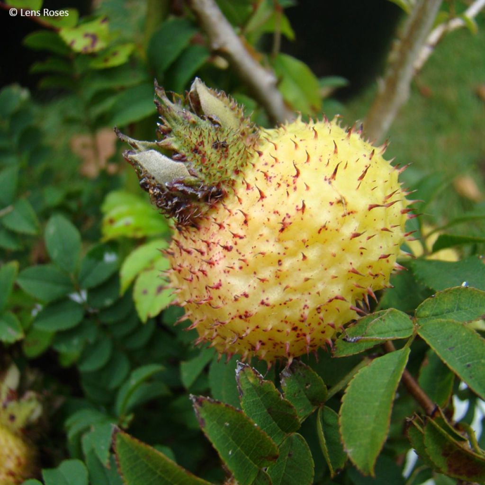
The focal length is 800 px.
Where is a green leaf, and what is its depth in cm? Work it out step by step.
Position in the image: (370, 408)
Edges: (354, 463), (386, 354)
Span in the image = √((386 - 354)² + (463 - 354)²) = 114 px
Real span ≈ 1.7 cm
Depth = focal length × real span / span in the image = 800 × 1.7 / 114 = 11.9 cm
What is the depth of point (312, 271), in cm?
12.9
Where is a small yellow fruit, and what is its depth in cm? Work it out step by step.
Position in the image: (281, 233)
Edges: (258, 355), (300, 120)
Span in the image = √((300 - 258)² + (355 - 120)²) = 239 px
Real span ≈ 3.9 cm
Depth = focal length × real span / span in the image = 800 × 3.9 / 239 = 13.1 cm
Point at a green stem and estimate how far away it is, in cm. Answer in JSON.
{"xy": [347, 378], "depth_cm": 13.2}
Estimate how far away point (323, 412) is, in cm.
13.2
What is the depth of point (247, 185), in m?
0.134
